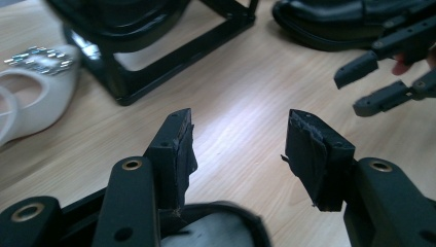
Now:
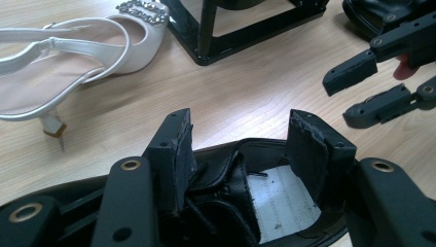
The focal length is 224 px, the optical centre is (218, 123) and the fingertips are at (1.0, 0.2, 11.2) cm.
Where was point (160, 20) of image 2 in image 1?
[64, 67]
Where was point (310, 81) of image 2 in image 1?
[244, 101]
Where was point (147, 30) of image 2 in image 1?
[47, 83]
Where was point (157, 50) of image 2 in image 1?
[71, 99]
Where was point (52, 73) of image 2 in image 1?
out of view
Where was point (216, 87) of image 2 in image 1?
[141, 129]
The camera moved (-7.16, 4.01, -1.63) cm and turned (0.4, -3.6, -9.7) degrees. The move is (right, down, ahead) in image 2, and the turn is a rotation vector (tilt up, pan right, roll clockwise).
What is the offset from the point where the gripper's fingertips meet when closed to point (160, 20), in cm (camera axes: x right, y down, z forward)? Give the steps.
Same point in image 1: (64, 67)
Lens distortion: small
With the camera's turn undone = (64, 67) rotated by (-0.4, 3.6, 9.7) degrees = (95, 48)
Disparity in x = 95 - 160 = -65 px
Pixels from centre = 95 - 218 = -123 px
Depth = (focal length * move right - pixels from centre * move ahead) / disparity = (224 * (-7.16) - (-123) * (-1.63)) / (-65) = (-1603.84 - 200.49) / (-65) = -1804.33 / (-65) = 27.8 cm
Right of the camera: about -7.1 cm
Down from the camera: about -12.9 cm
From the fingertips = (right, down, depth) - fingertips = (-7.1, -12.9, 27.8) - (1.0, 0.2, 11.2) = (-8.1, -13.1, 16.6) cm
Is that point where the fingertips would close? no
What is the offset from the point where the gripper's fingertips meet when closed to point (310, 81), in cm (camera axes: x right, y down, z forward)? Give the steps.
Same point in image 1: (244, 101)
Lens distortion: small
With the camera's turn undone = (244, 101) rotated by (-0.4, 3.6, 9.7) degrees = (262, 108)
Disparity in x = 262 - 310 = -48 px
Pixels from centre = 262 - 218 = 44 px
Depth = (focal length * move right - pixels from centre * move ahead) / disparity = (224 * (-7.16) - 44 * (-1.63)) / (-48) = (-1603.84 - (-71.72)) / (-48) = -1532.12 / (-48) = 31.9 cm
Right of the camera = (x - centre x) * depth / focal length = (310 - 218) * 31.9 / 224 = 13.1 cm
Down from the camera = (y - centre y) * depth / focal length = (81 - 123) * 31.9 / 224 = -6.0 cm
From the fingertips = (right, down, depth) - fingertips = (13.1, -6.0, 31.9) - (1.0, 0.2, 11.2) = (12.1, -6.2, 20.7) cm
Is that point where the fingertips would close? no
